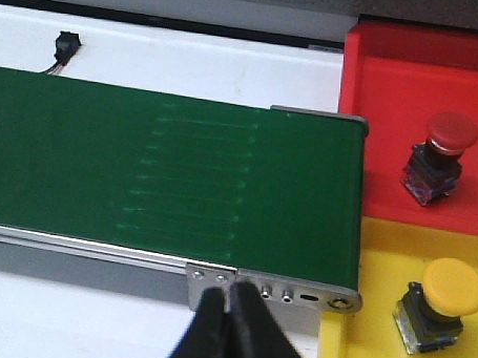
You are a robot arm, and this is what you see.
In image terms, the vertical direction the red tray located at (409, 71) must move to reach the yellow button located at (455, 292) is down.
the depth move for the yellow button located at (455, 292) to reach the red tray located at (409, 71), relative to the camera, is farther
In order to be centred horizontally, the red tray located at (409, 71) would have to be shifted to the left.
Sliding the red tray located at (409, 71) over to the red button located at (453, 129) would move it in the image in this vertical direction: down.
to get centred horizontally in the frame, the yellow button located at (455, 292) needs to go left.
